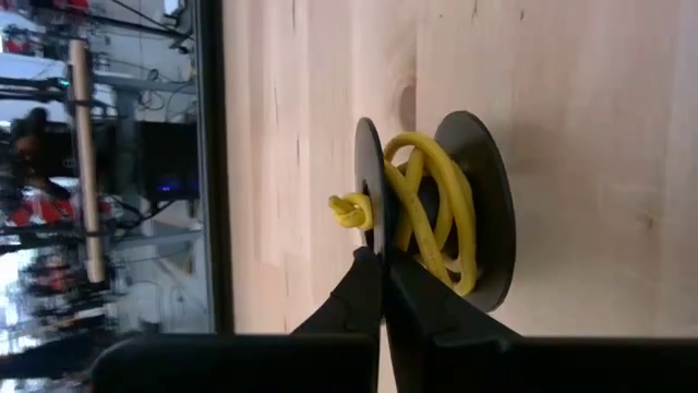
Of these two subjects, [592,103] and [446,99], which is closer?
[592,103]

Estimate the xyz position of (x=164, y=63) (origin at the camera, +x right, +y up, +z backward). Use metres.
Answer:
(-1.460, 1.055, -2.723)

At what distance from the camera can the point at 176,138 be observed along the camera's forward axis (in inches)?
84.54

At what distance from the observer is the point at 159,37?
8.826 feet

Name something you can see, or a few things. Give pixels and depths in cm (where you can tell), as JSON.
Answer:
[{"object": "black spool", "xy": [369, 164], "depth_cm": 11.6}, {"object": "yellow cord", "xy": [432, 207]}]

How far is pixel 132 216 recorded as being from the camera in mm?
2166

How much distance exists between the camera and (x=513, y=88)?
0.12 metres

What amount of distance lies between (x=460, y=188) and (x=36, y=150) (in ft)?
10.26

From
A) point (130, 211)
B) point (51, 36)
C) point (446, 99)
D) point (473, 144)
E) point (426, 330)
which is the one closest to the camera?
point (426, 330)

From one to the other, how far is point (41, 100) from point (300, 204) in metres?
2.78

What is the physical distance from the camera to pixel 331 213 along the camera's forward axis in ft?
0.69

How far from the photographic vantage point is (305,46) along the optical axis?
0.721 ft

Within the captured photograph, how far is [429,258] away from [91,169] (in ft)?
7.08

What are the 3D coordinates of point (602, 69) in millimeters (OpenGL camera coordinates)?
(74, 39, -104)

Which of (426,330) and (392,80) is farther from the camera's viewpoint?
(392,80)

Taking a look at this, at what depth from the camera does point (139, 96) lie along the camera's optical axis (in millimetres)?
2246

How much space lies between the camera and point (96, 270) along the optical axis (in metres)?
1.83

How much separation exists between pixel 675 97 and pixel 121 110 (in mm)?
2591
